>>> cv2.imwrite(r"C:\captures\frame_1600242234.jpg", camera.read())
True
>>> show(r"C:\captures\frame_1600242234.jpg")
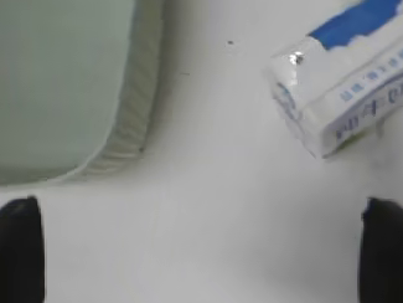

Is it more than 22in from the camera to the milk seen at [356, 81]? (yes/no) No
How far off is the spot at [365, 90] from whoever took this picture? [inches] 9.9
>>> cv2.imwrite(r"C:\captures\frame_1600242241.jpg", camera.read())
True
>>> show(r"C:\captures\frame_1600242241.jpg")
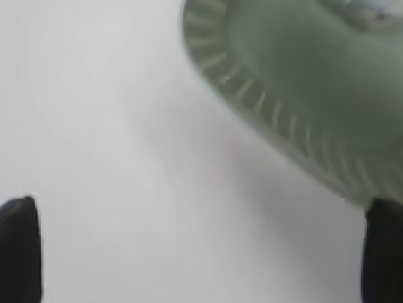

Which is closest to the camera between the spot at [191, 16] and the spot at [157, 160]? spot at [191, 16]
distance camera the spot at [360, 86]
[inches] 13.1
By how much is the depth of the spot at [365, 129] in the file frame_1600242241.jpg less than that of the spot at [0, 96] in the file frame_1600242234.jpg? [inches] 2.2
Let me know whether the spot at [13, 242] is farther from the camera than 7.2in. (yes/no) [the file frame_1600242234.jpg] No
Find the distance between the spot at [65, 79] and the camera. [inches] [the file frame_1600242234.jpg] 15.2
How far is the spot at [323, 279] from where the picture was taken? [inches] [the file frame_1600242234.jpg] 13.3
